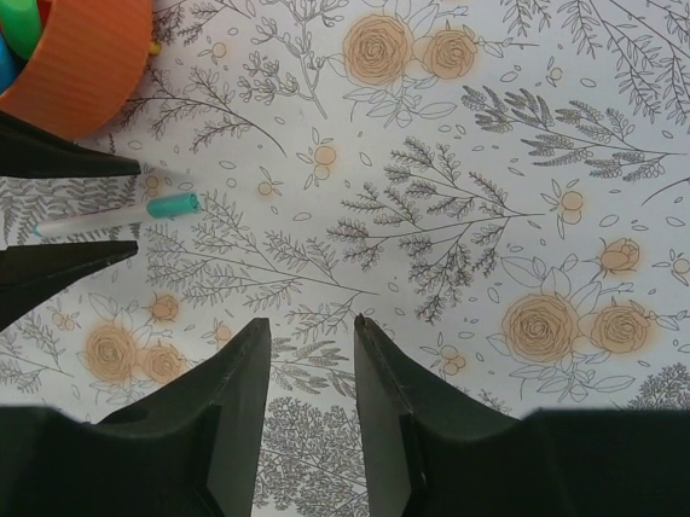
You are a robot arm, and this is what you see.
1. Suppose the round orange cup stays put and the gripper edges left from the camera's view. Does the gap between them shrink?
yes
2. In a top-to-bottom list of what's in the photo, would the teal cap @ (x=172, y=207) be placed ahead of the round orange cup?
no
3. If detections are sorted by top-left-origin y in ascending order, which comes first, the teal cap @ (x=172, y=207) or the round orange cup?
the round orange cup
